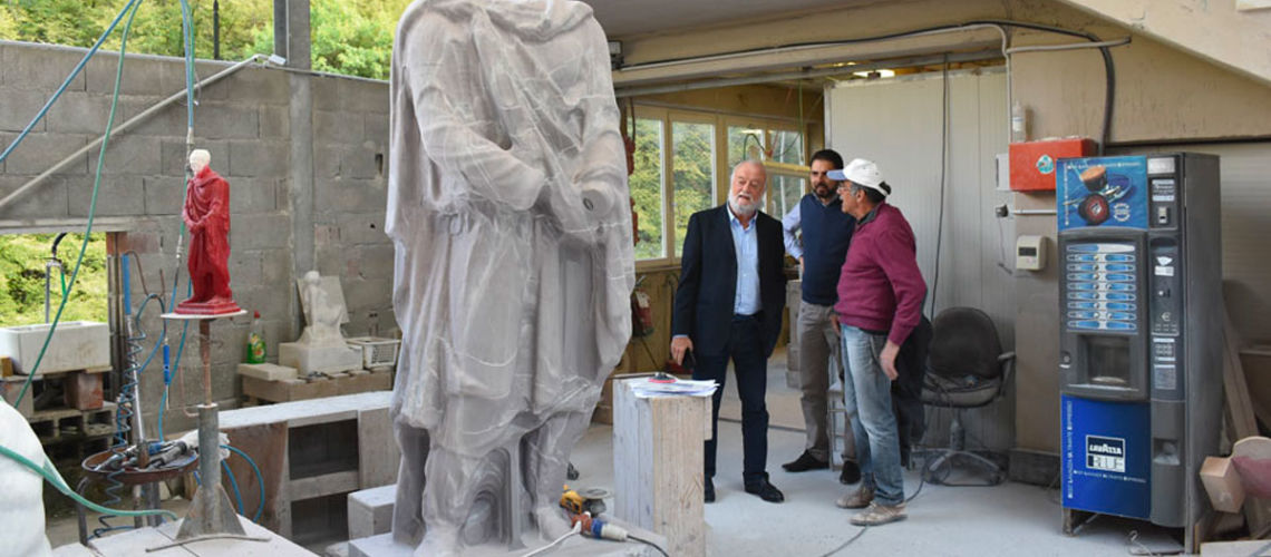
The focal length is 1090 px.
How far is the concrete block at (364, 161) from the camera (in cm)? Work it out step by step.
Endpoints: (337, 166), (384, 166)
Actual size ≈ 27.6 cm
Size in the image = 384 - 337 = 47 px
Distance from the camera = focal length × actual size / size in the image = 1090 × 27.6 / 47 = 640.1 cm
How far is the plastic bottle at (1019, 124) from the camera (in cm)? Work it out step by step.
Endpoints: (1018, 102), (1020, 142)
Actual size ≈ 19.4 cm
Size in the image = √((1020 - 1018)² + (142 - 102)²) = 40 px
Distance from the camera = focal length × actual size / size in the image = 1090 × 19.4 / 40 = 528.6 cm
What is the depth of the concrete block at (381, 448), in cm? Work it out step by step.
Endpoints: (378, 408), (380, 486)
Actual size ≈ 33.0 cm
Size in the image = √((380 - 378)² + (486 - 408)²) = 78 px
Distance from the camera = focal length × actual size / size in the image = 1090 × 33.0 / 78 = 461.2 cm
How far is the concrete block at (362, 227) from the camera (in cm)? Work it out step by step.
Endpoints: (335, 227), (385, 223)
Actual size ≈ 29.4 cm
Size in the image = √((385 - 335)² + (227 - 223)²) = 50 px
Distance from the camera = focal length × actual size / size in the image = 1090 × 29.4 / 50 = 640.9 cm
